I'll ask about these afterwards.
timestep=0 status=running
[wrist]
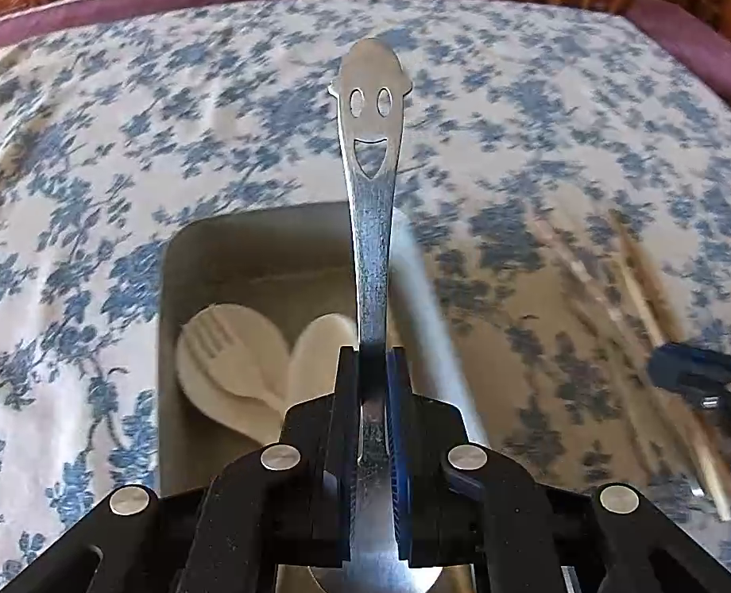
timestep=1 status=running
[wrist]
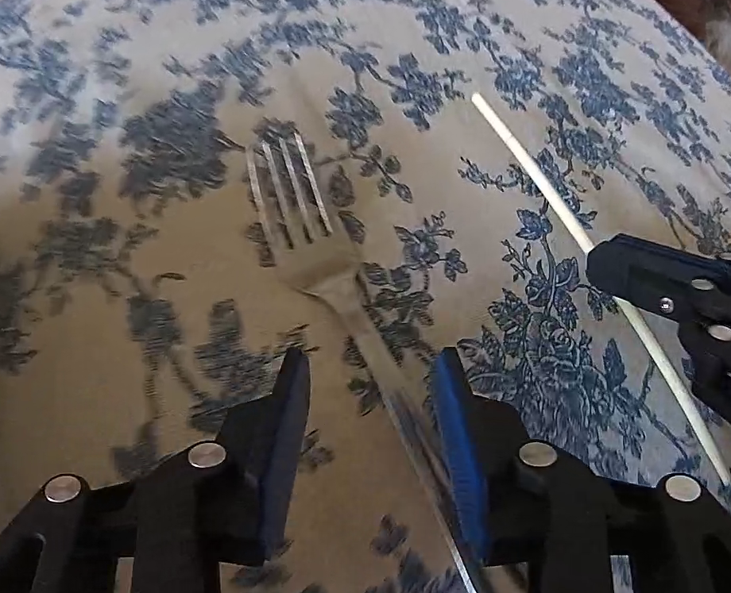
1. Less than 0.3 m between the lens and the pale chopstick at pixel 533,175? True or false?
true
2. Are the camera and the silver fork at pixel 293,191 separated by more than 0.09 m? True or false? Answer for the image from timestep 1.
true
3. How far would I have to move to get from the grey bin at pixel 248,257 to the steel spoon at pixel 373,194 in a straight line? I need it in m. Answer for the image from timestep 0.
~0.173 m
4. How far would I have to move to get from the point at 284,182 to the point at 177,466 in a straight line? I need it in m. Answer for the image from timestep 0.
~0.217 m
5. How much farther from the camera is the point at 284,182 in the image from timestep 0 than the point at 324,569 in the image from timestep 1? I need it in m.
0.211 m
